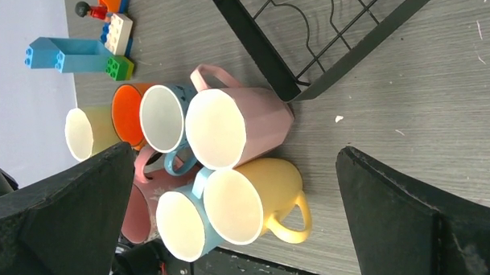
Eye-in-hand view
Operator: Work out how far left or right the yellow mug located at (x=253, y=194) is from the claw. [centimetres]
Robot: right: 1.6
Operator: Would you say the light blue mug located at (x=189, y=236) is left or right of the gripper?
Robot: left
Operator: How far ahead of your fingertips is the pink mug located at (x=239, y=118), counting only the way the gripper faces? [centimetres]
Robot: 12.6
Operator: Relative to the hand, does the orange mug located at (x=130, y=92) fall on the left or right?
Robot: left
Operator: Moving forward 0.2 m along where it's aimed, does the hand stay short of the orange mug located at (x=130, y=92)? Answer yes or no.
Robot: Yes
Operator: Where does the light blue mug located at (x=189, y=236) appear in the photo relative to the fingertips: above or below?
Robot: Below
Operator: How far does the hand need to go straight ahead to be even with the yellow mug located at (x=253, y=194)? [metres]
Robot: 0.075
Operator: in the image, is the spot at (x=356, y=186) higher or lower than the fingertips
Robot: Lower
